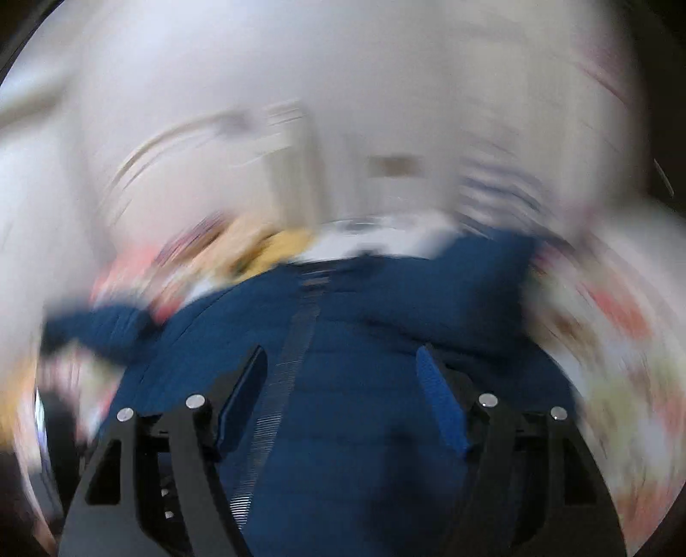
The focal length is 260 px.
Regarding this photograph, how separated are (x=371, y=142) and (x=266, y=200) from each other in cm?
49.1

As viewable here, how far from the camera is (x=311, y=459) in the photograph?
0.513 ft

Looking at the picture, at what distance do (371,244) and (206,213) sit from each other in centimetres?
82.5

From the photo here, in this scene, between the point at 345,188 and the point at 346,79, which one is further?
the point at 345,188

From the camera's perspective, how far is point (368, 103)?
2.697ft

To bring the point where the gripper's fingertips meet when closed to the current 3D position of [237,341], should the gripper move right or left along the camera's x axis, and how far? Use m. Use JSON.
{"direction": "left", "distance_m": 0.126}

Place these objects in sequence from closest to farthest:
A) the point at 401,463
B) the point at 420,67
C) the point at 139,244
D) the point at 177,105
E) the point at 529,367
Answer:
the point at 401,463 → the point at 529,367 → the point at 420,67 → the point at 177,105 → the point at 139,244

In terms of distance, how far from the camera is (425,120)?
0.83m

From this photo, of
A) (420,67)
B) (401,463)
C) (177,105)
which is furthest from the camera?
(177,105)

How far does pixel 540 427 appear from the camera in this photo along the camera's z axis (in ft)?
0.18

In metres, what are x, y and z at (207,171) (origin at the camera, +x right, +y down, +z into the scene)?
(-0.600, -0.493, 0.993)

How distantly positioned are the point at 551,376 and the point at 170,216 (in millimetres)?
1517

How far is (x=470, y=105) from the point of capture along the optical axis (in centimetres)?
53.3

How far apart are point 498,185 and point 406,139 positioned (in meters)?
0.44

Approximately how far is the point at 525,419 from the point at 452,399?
28 millimetres

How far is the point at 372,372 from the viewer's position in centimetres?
21.5

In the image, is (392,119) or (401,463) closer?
(401,463)

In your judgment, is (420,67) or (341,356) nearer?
(341,356)

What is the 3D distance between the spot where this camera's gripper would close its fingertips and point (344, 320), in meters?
0.15

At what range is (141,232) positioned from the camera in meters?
1.22

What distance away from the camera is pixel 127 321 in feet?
1.33

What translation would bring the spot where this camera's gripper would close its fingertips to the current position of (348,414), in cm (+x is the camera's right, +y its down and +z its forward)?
(0.4, 6.5, 5.6)

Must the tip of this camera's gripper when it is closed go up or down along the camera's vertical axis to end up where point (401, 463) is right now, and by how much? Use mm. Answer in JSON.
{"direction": "down", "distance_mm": 83}

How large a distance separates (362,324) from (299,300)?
0.10 meters

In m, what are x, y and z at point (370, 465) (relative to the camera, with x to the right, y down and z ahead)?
(0.019, 0.122, 0.143)

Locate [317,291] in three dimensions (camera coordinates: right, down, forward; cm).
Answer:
(-3.2, 1.3, 33.9)

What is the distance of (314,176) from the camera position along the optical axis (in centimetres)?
101.3
